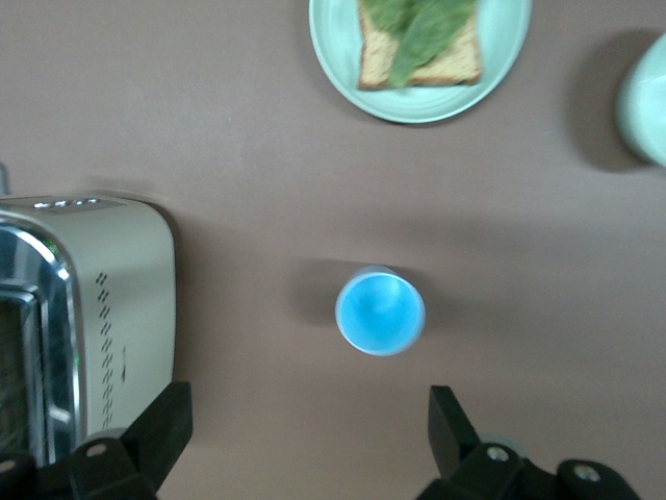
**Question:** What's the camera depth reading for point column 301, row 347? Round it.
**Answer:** 46 centimetres.

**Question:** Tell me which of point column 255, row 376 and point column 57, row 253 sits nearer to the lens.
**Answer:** Point column 57, row 253.

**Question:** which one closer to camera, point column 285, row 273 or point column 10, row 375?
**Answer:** Point column 10, row 375.

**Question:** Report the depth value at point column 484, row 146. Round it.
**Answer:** 41 centimetres.

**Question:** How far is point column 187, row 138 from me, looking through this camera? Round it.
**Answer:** 42 centimetres.

